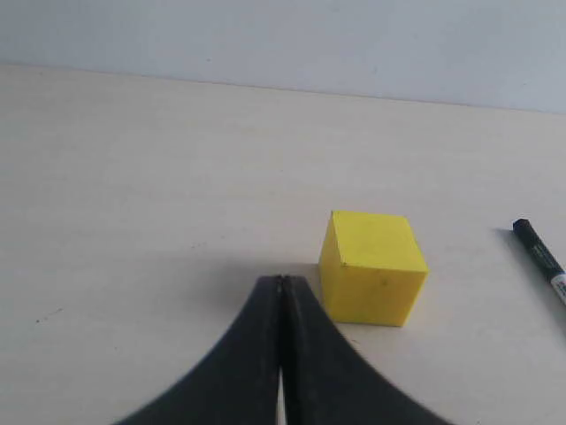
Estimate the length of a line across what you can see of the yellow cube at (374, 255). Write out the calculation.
Actual span ~ 8.2 cm
Edge pixels: (368, 323), (378, 215)
Span in the image = sqrt((378 - 368)**2 + (323 - 215)**2) = 108 px
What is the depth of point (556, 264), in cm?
38.8
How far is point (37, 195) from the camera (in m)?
0.41
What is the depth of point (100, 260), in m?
0.35
